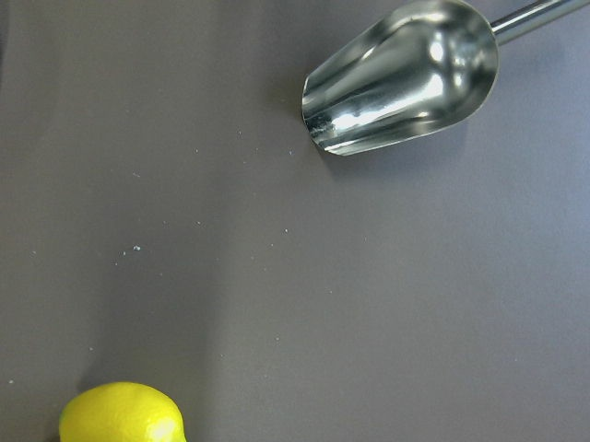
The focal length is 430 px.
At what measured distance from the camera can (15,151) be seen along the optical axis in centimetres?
33.6

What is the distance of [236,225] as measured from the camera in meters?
0.34

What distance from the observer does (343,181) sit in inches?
13.75

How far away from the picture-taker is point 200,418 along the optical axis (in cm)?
33.9

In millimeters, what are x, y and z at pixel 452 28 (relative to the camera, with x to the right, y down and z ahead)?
(118, -145, 321)

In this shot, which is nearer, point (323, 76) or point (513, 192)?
point (323, 76)

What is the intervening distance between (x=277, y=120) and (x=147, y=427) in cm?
24.5

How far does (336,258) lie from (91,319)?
0.20 m

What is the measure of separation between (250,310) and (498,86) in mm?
278

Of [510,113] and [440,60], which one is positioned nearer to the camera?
[440,60]

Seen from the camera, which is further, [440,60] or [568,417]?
[568,417]

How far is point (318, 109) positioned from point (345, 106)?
0.069 feet

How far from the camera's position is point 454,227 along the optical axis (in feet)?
1.16

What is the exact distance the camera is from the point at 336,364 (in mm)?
346

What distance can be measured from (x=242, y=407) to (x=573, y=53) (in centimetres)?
40.4

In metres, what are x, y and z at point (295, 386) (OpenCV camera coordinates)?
(-0.001, 0.135, 0.344)

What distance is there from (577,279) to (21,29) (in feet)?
1.64

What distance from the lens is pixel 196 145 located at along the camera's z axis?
0.34 metres

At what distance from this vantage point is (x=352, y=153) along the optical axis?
0.34 m

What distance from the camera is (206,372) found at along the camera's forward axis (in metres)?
0.34

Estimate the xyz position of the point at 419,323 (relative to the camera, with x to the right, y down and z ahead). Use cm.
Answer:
(10.2, 8.6, 35.0)
